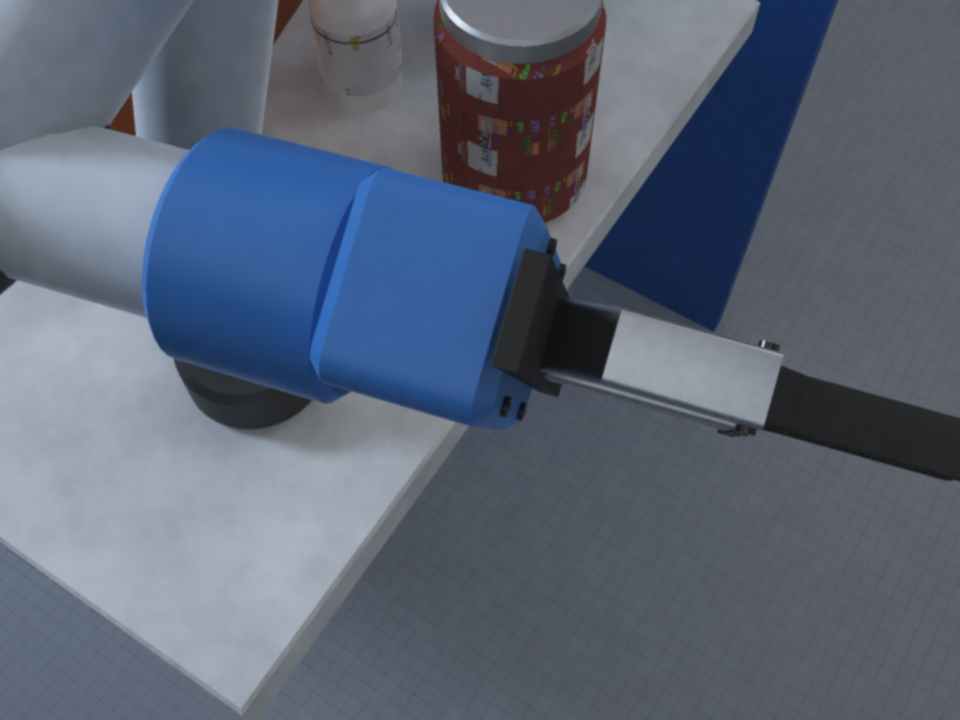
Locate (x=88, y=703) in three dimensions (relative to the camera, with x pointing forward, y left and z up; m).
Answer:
(1.180, 0.444, -0.390)

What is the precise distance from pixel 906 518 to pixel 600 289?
495 mm

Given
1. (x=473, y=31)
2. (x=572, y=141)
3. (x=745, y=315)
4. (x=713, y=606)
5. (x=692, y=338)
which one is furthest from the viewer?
(x=745, y=315)

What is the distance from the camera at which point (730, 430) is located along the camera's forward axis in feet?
0.774

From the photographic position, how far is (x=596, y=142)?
2.129ft

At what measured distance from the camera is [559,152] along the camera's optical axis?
0.561 metres

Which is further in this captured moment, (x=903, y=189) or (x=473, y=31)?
(x=903, y=189)

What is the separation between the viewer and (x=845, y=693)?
1.181 m

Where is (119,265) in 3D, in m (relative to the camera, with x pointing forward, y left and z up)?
(0.251, 0.087, 0.023)

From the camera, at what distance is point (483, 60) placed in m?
0.507

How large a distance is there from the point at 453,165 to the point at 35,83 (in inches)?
13.99

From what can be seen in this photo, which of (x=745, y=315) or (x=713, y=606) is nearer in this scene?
(x=713, y=606)

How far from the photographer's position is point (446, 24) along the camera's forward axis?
1.677 feet

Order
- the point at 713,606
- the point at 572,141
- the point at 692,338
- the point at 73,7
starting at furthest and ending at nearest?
the point at 713,606
the point at 572,141
the point at 73,7
the point at 692,338

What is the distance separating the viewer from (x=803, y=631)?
121.6cm

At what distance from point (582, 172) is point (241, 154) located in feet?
1.241

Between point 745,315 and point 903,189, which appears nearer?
point 745,315

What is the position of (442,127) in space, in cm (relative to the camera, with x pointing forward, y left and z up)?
(57.8, 2.1, 12.9)

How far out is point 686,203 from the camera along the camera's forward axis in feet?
4.104

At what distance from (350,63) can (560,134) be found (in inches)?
6.09

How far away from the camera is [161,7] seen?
25.1 cm

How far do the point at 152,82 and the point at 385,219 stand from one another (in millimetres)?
139

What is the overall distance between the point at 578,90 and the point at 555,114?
0.054 feet
